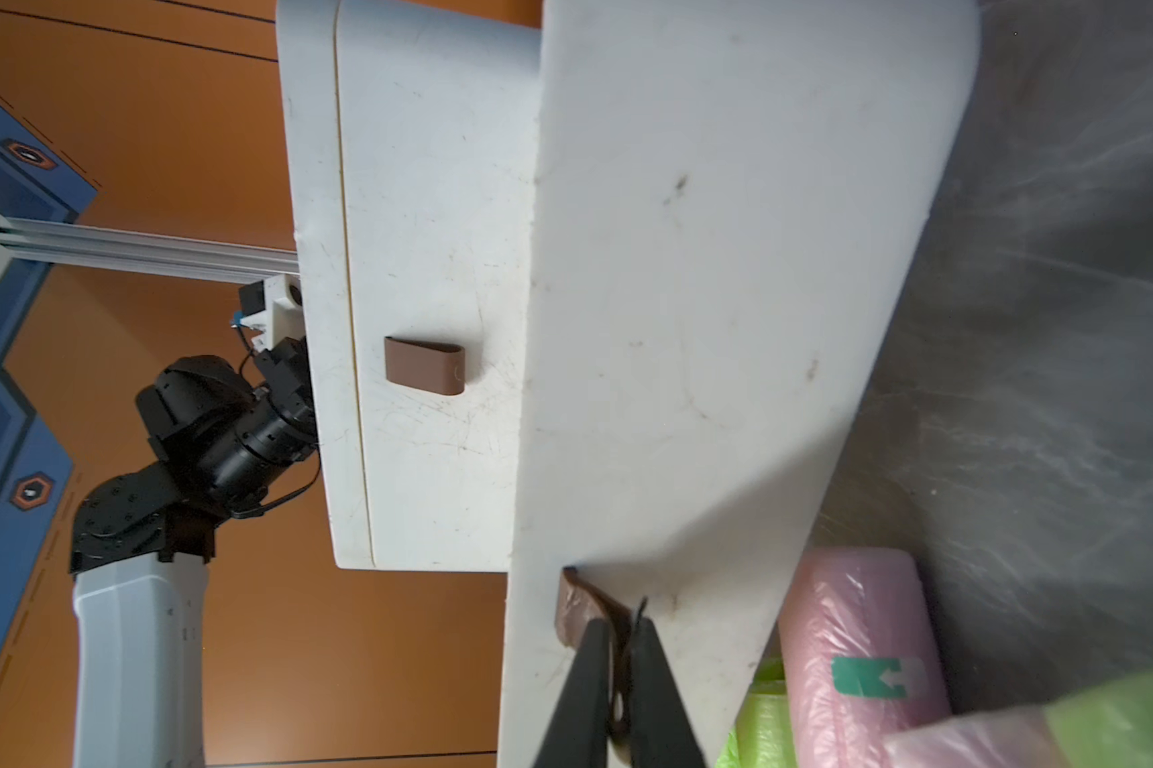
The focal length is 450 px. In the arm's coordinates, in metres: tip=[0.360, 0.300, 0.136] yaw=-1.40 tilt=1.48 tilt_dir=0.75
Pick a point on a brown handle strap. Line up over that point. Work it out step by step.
Brown handle strap: at (572, 606)
Spot straight below the gripper: (1104, 653)
Offset right in the image ≈ -0.006 m
Offset up in the image ≈ 0.007 m
Image right, in the arm's axes = (cos(yaw), sin(yaw)) = (cos(-1.40), sin(-1.40)) = (0.170, -0.985)
Image up, in the arm's axes = (-sin(yaw), cos(yaw)) = (0.985, 0.170)
Move = offset right × image right + offset up × image up = -0.006 × (0.170, -0.985) + 0.007 × (0.985, 0.170) = (0.006, 0.007) m
New position = tip + move = (0.360, 0.300) + (0.006, 0.007) = (0.366, 0.307) m
Distance to move = √(0.006² + 0.007²) = 0.009 m
Lined up already (within 0.02 m)? 0.009 < 0.02, so yes
